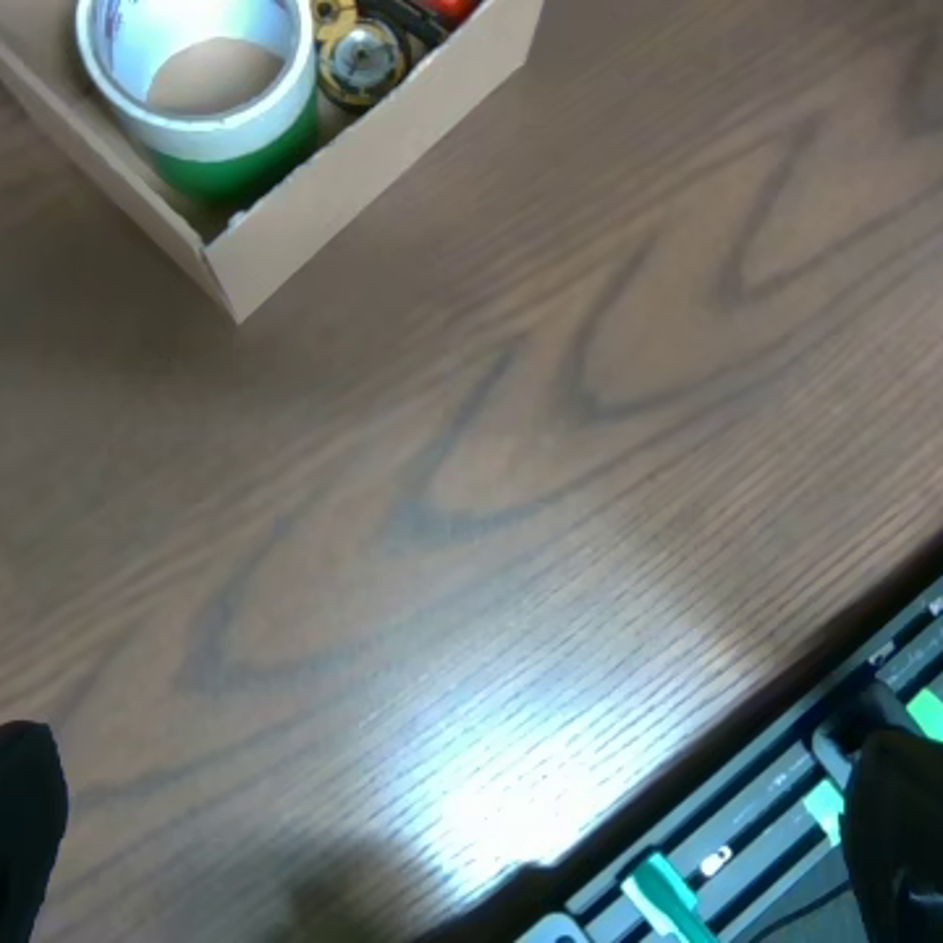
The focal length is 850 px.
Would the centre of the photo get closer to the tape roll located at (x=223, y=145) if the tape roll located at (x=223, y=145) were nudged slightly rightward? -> yes
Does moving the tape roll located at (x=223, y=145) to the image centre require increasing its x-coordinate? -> yes
